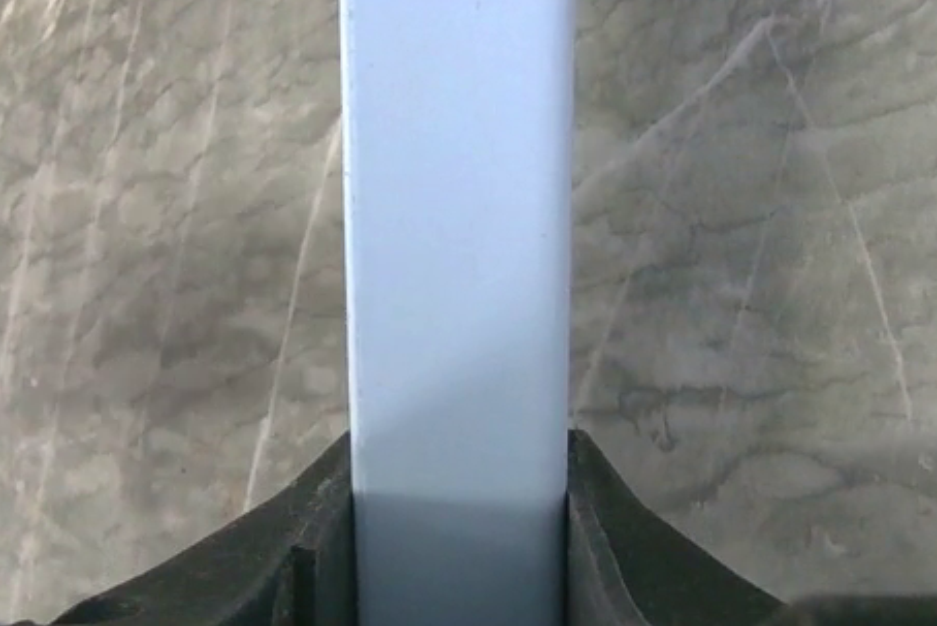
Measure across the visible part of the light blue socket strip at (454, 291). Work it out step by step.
Physical size ≈ 2.7 cm
Edge pixels: (349, 291), (566, 291)
Apparent size = 566 − 349 = 217 px
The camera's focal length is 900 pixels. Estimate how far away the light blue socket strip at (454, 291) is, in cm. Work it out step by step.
Distance = focal length × physical size ÷ apparent size = 900 × 2.7 ÷ 217 = 11.2 cm
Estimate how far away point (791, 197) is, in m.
0.148
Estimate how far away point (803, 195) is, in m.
0.147
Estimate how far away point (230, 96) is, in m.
0.212
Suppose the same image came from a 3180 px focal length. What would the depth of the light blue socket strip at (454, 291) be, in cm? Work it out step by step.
Distance = focal length × physical size ÷ apparent size = 3180 × 2.7 ÷ 217 = 39.6 cm
